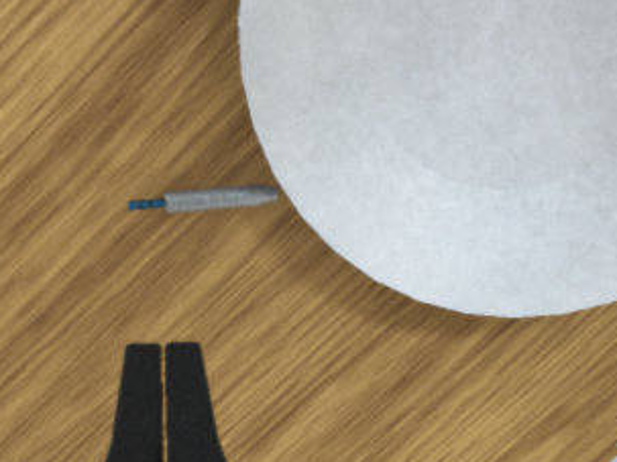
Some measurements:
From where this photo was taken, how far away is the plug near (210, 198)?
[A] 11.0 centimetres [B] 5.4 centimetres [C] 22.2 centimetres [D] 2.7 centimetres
C
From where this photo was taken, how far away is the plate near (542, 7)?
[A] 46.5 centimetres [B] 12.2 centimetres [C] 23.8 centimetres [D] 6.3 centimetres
C
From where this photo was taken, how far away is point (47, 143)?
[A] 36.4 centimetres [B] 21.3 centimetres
B
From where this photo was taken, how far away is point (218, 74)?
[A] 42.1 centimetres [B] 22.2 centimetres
B
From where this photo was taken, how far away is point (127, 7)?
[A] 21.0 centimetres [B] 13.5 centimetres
A
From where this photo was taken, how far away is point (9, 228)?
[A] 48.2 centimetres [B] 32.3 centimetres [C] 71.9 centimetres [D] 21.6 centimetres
D
